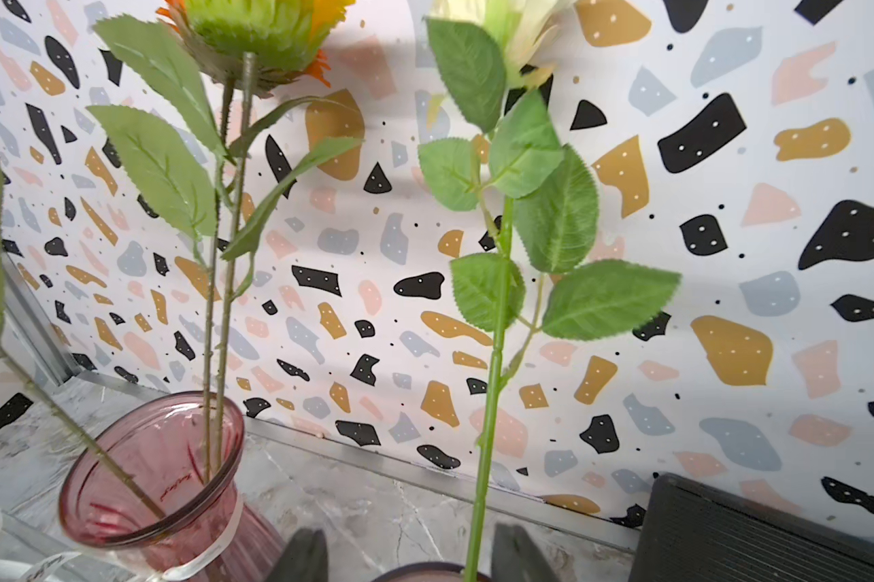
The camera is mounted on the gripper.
Tell me whether the green stem at (251, 60) sits left of the fingers. True or false?
Answer:
True
What planar move lines the claw up with the big leaf at (173, 184), no forward motion? Tell me briefly.
Answer:
Approximately 15.1cm to the left and 1.4cm up.
Along the tool's pointing axis, how far past the tip is the big leaf at (173, 184)? Tell me briefly.
Answer:
22.0cm from the fingertips.
